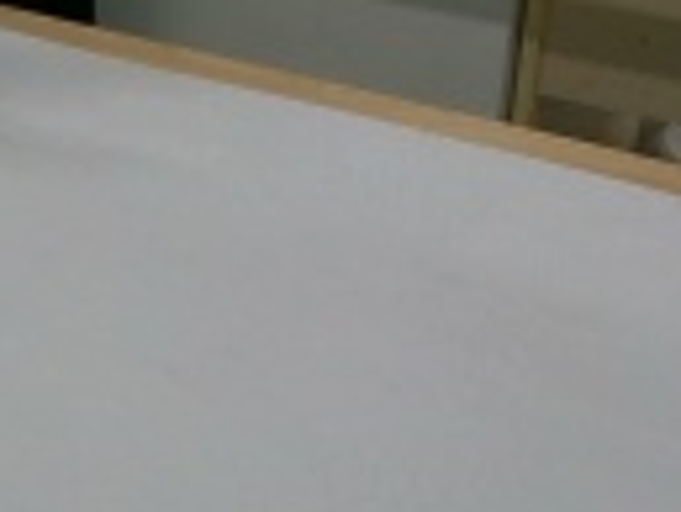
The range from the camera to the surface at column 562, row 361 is thirty-two centimetres.
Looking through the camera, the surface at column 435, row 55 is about one hundred sixty-two centimetres away.
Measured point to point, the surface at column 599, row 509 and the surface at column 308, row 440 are seven centimetres apart.
